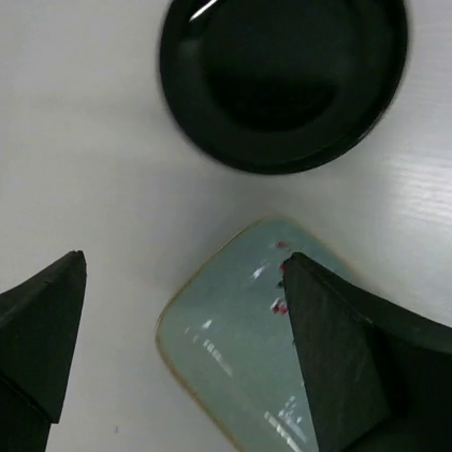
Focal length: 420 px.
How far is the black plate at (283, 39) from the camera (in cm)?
25.0
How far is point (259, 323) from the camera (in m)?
0.280
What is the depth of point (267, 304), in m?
0.275
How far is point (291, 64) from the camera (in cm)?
26.1
